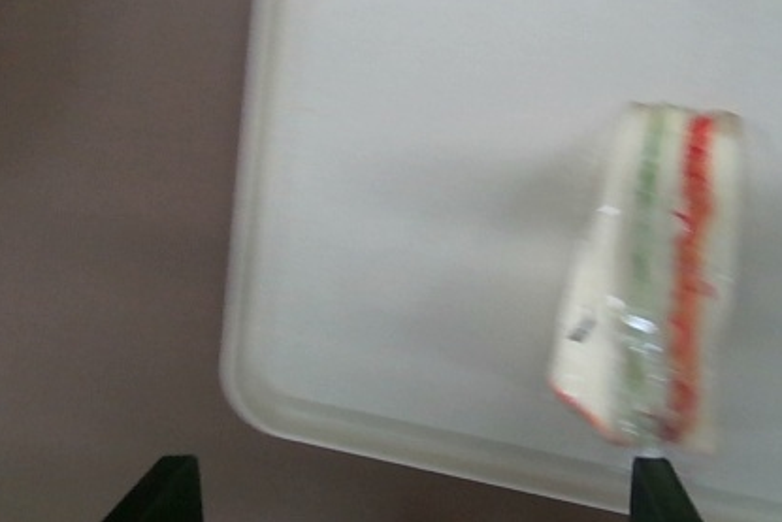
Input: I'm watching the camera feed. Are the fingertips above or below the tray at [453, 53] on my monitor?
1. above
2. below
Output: 2.
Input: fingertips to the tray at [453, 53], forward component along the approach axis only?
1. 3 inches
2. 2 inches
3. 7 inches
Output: 3.
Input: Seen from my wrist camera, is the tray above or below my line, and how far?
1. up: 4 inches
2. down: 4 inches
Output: 1.
